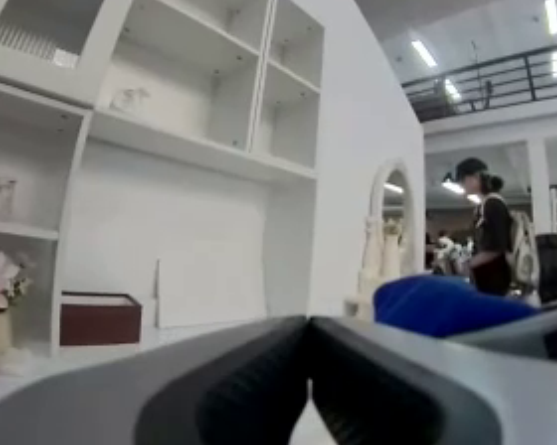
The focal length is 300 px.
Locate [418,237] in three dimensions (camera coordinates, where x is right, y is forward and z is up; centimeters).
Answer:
(103.2, 209.7, -13.3)

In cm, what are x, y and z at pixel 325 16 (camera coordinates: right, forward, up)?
(24.5, 137.1, 111.5)

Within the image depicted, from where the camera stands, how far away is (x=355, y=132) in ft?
5.127

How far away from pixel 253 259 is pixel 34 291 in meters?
0.703

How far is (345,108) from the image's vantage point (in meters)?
1.493

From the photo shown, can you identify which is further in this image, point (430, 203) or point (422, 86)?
point (430, 203)

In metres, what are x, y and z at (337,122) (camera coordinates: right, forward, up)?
(0.298, 1.438, 0.508)

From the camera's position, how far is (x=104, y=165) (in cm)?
75.6

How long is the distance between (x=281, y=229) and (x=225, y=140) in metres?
0.388

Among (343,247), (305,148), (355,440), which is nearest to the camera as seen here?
(355,440)

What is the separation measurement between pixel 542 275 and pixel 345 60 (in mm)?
3184

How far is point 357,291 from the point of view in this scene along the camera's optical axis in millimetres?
1599

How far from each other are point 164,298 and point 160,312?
0.137ft

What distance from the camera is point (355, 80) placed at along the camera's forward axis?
61.53 inches

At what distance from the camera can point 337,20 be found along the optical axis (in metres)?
1.452

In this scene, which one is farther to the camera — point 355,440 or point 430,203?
point 430,203

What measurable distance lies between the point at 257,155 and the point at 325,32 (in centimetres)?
63.8

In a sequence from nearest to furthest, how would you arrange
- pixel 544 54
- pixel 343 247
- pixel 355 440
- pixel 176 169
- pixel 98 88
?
pixel 355 440, pixel 98 88, pixel 176 169, pixel 343 247, pixel 544 54

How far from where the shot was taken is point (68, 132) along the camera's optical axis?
2.034ft

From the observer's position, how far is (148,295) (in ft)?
2.787

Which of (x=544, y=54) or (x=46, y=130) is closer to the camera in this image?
(x=46, y=130)

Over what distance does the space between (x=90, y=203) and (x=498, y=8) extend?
249.45 inches

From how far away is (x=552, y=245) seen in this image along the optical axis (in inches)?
103.37
